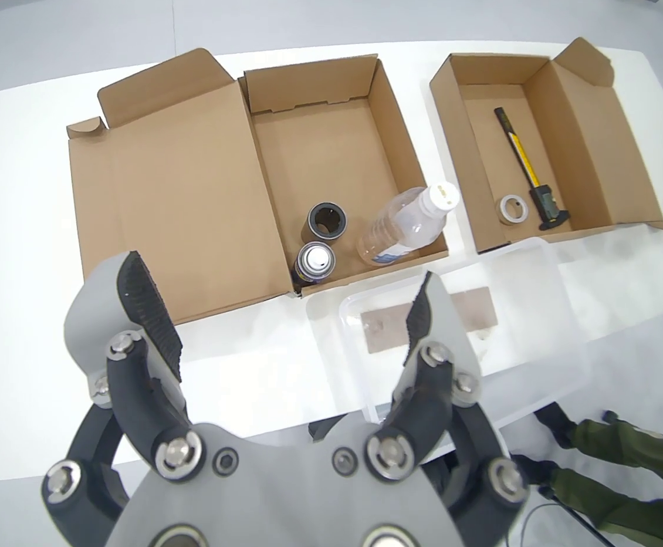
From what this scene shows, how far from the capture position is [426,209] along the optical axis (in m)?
0.273

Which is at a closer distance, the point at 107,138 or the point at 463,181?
the point at 107,138

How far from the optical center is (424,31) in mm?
1552

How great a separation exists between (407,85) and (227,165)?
36.5 centimetres

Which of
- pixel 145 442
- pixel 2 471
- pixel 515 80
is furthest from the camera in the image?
pixel 515 80

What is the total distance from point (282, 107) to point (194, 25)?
1451 mm

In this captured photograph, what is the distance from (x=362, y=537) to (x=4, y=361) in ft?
1.723

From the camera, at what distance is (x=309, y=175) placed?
0.436 metres

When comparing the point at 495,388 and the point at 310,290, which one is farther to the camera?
the point at 495,388

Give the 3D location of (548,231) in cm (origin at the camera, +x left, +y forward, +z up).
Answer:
(-37.8, 51.9, 7.3)

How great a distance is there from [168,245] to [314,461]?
35.7 cm

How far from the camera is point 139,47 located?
46.90 inches

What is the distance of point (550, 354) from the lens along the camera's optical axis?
0.479 metres

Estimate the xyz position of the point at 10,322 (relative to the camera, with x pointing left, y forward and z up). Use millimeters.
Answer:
(444, 317, -71)

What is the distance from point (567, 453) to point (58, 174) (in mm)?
1963

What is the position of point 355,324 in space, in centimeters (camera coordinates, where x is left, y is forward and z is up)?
(-3.5, 42.3, -7.5)

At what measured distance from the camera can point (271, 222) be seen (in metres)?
0.349

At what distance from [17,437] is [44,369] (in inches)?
3.87

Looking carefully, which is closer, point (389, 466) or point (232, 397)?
point (389, 466)

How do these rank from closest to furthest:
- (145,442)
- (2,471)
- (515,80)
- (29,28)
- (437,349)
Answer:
(145,442), (437,349), (2,471), (515,80), (29,28)

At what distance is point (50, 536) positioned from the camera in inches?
33.52

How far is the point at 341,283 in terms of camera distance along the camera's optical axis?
1.154ft

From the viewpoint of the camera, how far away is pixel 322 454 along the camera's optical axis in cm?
6.5
